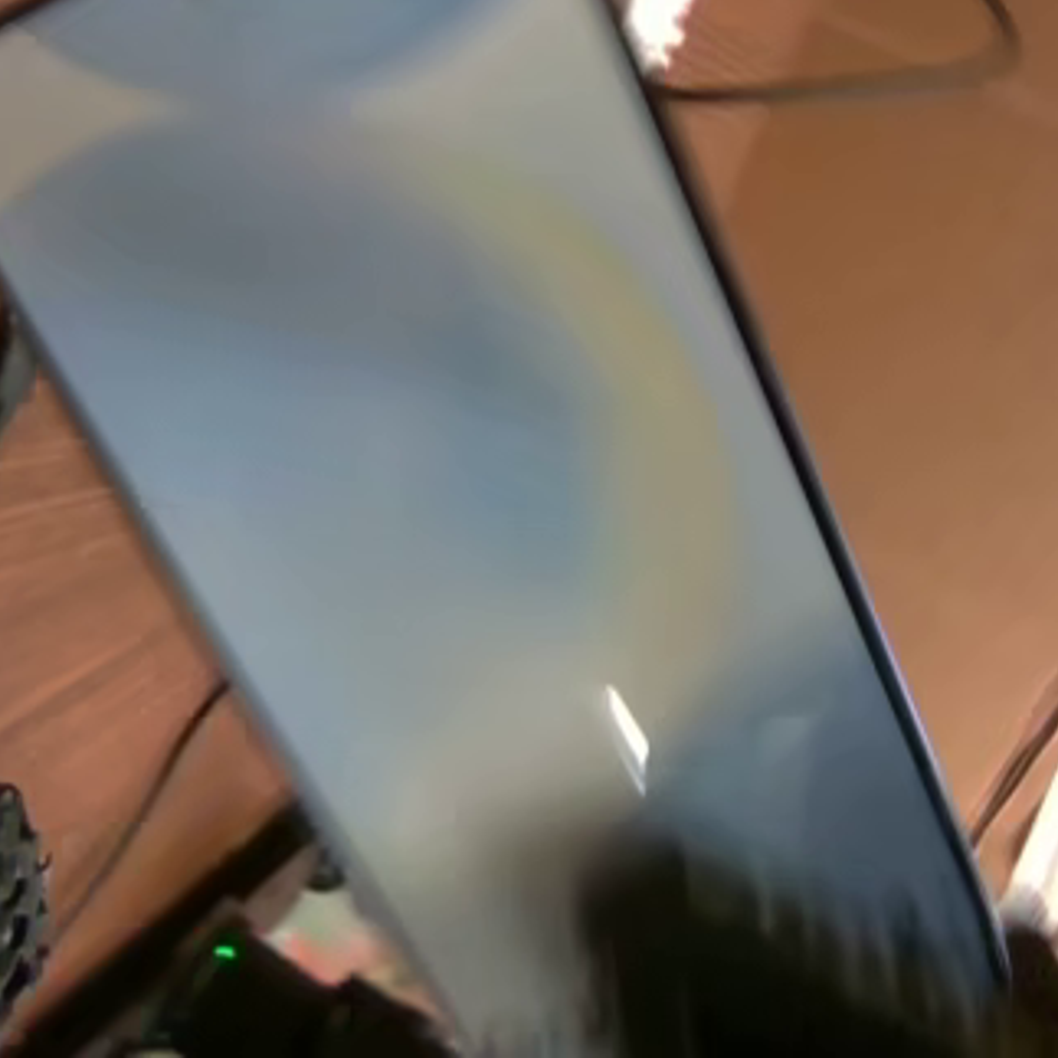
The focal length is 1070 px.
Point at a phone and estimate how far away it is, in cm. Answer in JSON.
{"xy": [309, 171], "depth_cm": 11.2}
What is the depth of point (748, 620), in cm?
12.4
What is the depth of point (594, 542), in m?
0.121
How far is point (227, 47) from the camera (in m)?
0.110
